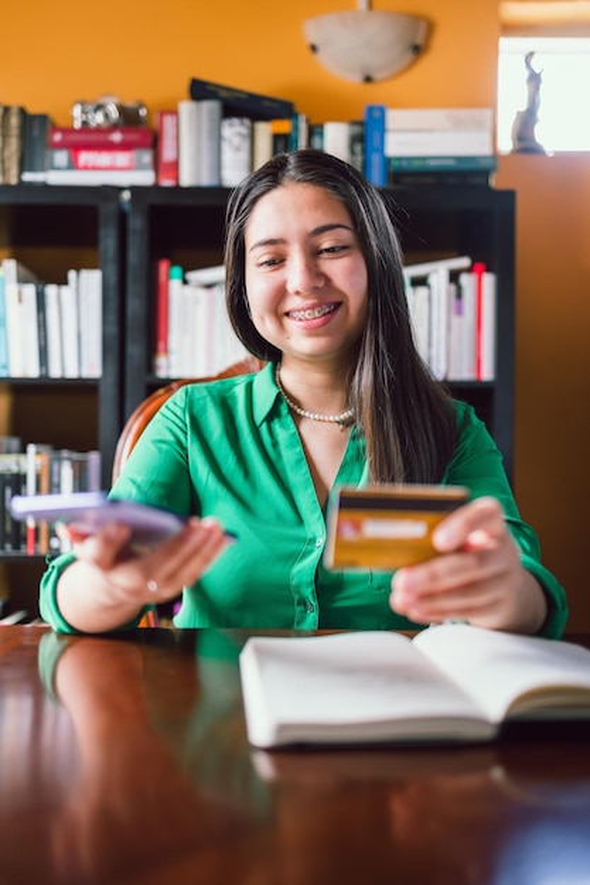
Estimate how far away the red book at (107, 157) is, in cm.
240.6
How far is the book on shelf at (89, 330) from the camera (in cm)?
239.3
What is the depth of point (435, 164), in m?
2.379
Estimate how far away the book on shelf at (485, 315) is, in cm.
237.3
